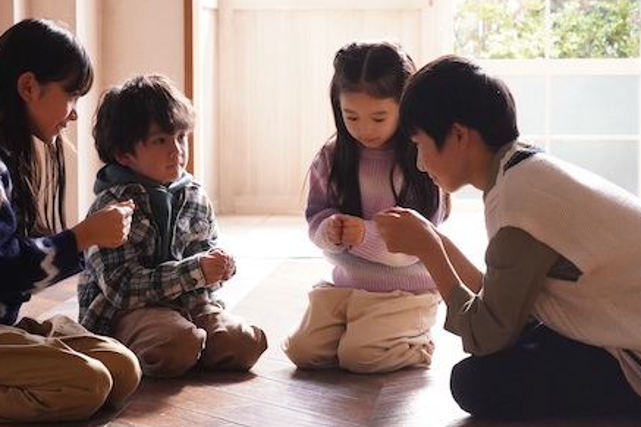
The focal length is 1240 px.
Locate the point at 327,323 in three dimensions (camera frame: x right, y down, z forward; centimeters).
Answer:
(1, 22, 247)

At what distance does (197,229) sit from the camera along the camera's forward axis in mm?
2486

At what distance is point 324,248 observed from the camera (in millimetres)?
2483

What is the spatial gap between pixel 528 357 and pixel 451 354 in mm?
523

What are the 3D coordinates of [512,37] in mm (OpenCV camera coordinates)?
(843, -773, 5445)

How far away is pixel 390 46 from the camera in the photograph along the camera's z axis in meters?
2.40

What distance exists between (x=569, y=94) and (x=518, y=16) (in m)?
0.41

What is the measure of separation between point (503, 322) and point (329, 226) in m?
0.55

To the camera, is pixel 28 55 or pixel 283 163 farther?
pixel 283 163

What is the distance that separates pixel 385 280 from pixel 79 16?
1.90 meters

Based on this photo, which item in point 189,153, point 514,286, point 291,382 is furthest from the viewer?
point 189,153

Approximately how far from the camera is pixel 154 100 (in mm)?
2383

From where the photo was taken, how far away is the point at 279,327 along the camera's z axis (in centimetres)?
286

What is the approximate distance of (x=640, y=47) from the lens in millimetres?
5386

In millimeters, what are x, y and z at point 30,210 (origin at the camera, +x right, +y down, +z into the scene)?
(-513, -5, 2173)

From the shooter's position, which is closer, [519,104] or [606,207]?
[606,207]

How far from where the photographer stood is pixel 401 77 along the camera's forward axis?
2.38 metres

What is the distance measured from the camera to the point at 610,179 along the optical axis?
214 inches

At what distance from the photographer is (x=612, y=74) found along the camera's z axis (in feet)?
17.8

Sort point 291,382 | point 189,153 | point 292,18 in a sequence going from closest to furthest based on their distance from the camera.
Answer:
point 291,382 → point 189,153 → point 292,18

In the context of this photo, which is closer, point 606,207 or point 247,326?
point 606,207

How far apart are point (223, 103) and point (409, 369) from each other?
317 cm

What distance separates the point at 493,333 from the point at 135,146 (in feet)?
2.79
